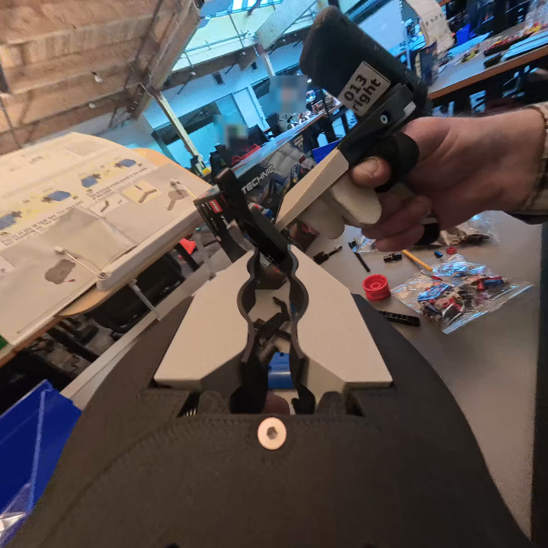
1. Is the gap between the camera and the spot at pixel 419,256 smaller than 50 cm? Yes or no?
yes
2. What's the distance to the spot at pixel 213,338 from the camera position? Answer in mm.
about 76 mm
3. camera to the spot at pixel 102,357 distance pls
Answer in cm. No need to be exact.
about 53 cm
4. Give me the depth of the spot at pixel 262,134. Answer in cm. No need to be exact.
about 390 cm
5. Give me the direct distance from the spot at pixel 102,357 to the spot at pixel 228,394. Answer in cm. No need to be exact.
about 62 cm
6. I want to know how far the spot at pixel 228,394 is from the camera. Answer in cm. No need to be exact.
about 7 cm
